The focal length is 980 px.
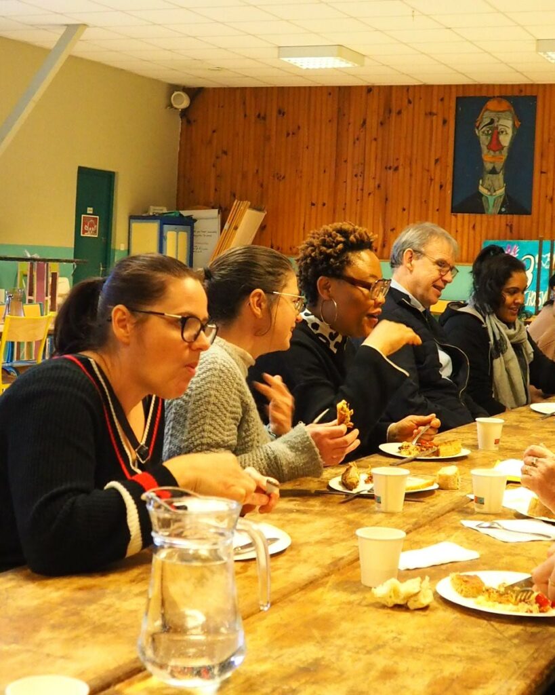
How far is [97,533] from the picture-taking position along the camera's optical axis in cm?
167

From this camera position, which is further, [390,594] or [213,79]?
[213,79]

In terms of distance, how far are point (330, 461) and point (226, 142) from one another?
31.7 feet

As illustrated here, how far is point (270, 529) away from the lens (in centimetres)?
199

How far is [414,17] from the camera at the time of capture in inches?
302

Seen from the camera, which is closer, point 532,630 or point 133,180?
point 532,630

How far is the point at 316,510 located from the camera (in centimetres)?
224

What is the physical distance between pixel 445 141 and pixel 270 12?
344cm

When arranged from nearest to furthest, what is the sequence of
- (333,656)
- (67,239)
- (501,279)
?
(333,656) < (501,279) < (67,239)

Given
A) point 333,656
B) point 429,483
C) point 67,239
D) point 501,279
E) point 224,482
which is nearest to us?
point 333,656

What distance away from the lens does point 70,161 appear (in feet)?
33.7

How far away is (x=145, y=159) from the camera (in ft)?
37.6

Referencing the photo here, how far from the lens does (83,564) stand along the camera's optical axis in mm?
1695

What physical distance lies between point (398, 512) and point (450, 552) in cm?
35

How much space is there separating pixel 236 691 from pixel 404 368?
2805mm

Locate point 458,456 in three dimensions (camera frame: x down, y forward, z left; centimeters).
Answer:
(33, 302, -56)

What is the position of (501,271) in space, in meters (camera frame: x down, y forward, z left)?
(-0.40, 5.21, -1.19)

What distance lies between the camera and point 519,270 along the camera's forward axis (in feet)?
17.1

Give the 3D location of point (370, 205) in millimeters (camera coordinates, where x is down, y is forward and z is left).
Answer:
(-1587, 11047, -1043)

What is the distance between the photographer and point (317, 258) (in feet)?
11.2

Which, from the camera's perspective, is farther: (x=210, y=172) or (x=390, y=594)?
(x=210, y=172)

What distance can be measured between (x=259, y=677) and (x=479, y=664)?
32 cm

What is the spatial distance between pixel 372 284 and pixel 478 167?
24.5 ft
